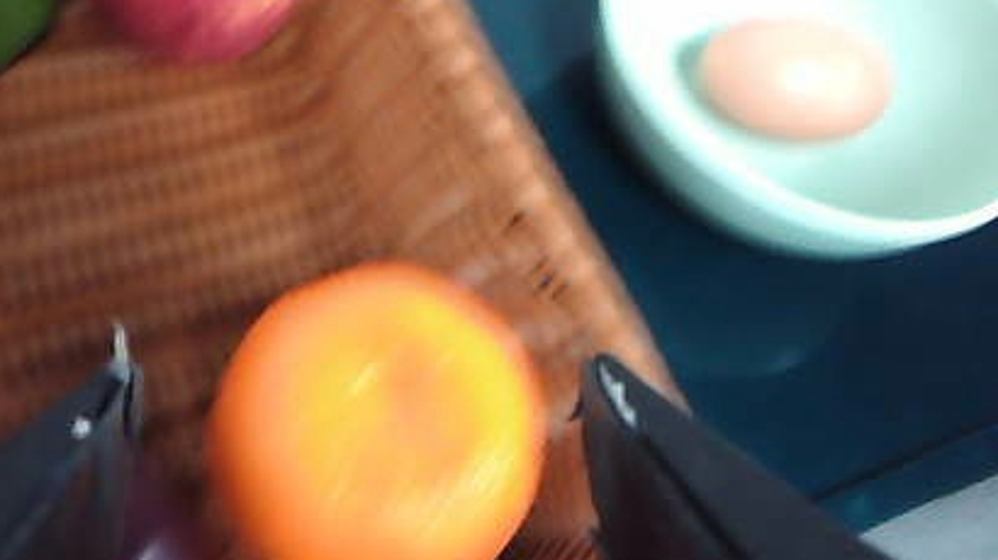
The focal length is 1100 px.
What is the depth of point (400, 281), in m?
0.27
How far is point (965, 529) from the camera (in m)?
0.33
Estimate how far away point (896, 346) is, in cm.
35.0
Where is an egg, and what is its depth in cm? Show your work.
Location: (785, 79)
Opposite edges: (699, 79), (889, 79)
Apparent size = 889 - 699 = 190 px
Actual size ≈ 6.1 cm
Distance from the camera = focal length * actual size / apparent size = 1100 * 6.1 / 190 = 35.3 cm
